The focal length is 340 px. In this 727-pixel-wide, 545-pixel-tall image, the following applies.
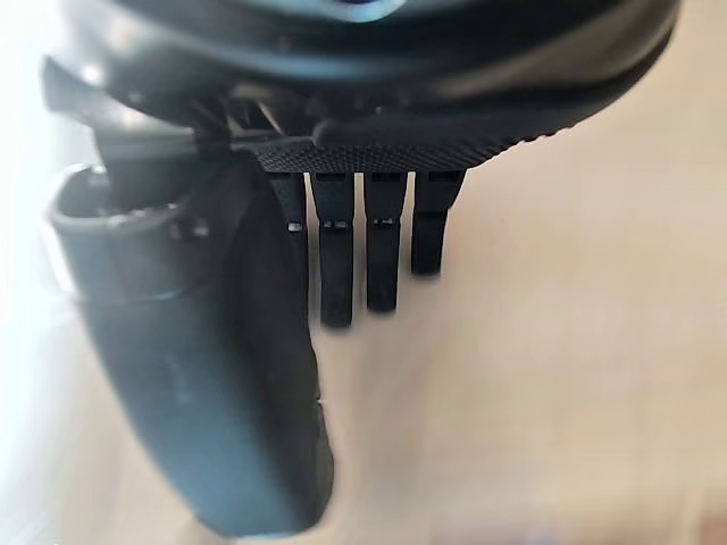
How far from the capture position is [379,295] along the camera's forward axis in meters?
0.167

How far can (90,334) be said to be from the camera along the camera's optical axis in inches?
1.99

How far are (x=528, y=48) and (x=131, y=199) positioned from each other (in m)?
0.057

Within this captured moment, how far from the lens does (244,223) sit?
54mm

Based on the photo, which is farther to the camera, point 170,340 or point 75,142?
point 75,142

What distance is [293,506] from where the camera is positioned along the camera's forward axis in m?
0.078

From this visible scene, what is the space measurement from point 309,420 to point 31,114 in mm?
181

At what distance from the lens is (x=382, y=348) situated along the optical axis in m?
0.178

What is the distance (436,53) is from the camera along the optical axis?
0.043 meters

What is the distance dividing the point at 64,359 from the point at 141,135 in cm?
16.2

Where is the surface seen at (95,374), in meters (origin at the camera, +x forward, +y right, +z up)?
(0.158, -0.127, -0.045)

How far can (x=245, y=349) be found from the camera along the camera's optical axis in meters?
0.057

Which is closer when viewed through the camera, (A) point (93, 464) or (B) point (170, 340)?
(B) point (170, 340)

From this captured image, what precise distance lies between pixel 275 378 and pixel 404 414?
135mm

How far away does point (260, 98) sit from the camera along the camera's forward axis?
0.048m

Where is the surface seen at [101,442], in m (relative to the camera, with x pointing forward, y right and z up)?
(0.159, -0.126, -0.077)

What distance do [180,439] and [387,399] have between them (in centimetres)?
13.0

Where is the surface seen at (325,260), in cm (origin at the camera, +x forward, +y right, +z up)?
(14.4, -1.9, 0.7)

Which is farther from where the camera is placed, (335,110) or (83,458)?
(83,458)

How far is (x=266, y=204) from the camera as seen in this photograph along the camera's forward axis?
0.194ft

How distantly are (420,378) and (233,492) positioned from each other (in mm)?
125
